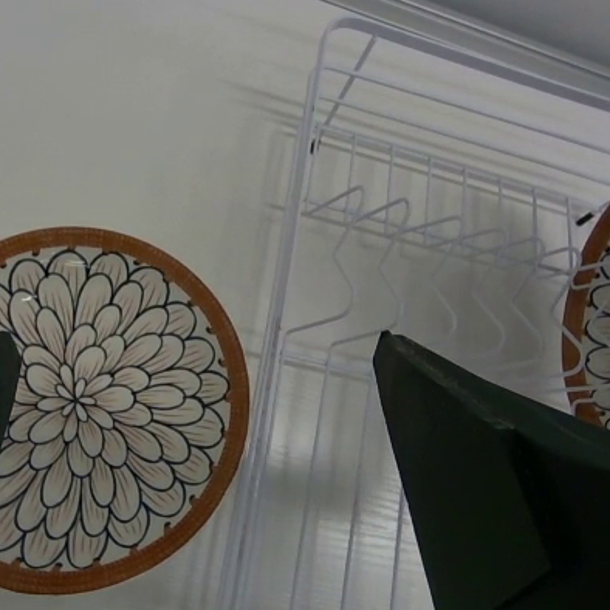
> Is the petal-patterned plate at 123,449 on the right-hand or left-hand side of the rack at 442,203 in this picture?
left
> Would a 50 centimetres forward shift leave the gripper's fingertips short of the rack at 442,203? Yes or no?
no
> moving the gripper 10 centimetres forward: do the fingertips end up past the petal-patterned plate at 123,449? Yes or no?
yes
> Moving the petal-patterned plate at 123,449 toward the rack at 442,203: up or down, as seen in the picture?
up
